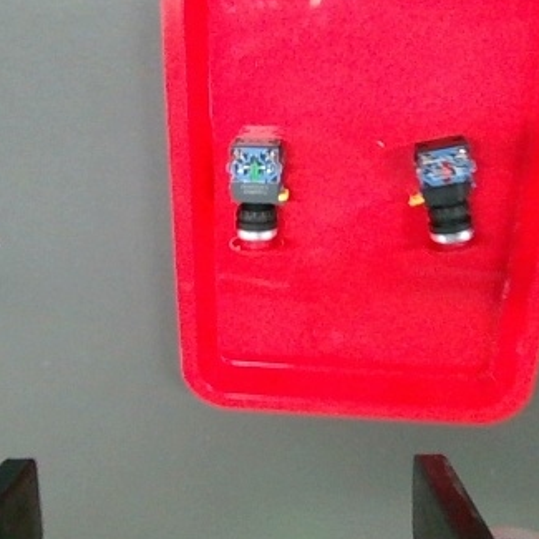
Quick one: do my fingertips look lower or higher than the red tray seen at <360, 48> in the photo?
lower
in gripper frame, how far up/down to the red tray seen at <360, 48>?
up 0.174 metres
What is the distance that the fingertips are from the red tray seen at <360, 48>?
0.326 metres
